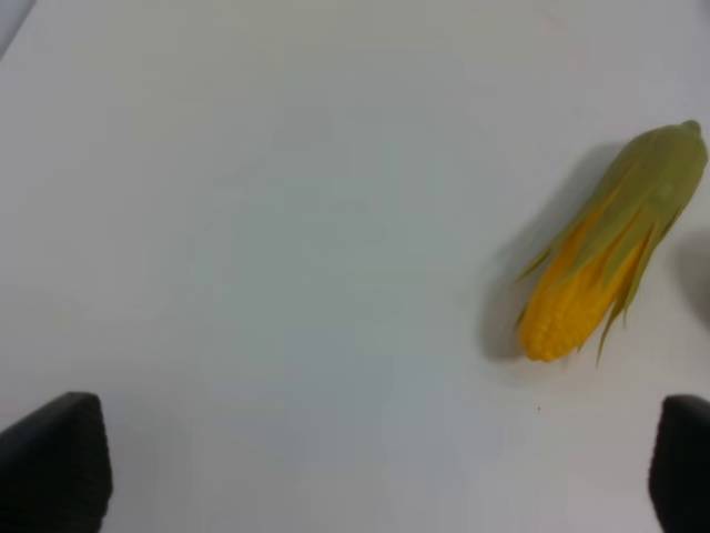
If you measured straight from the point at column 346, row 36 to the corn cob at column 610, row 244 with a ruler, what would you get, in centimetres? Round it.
About 25 centimetres.
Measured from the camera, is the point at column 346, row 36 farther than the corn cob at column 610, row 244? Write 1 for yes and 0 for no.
1
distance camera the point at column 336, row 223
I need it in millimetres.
About 431 millimetres.
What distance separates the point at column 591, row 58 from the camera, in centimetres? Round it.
About 50 centimetres.
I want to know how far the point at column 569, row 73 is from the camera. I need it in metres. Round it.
About 0.49 metres.
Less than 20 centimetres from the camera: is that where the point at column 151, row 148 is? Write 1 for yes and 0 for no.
0
